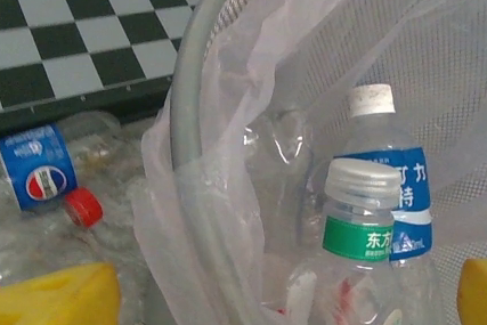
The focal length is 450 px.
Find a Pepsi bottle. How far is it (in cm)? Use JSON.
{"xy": [35, 169], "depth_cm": 31.9}
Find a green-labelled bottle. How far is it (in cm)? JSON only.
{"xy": [364, 226], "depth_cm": 23.3}
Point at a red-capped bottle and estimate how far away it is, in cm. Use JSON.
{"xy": [81, 206], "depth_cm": 33.2}
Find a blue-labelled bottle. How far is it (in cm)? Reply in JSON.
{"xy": [413, 198], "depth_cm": 27.9}
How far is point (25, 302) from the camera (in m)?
0.072
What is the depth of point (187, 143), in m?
0.121
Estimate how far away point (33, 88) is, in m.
0.369
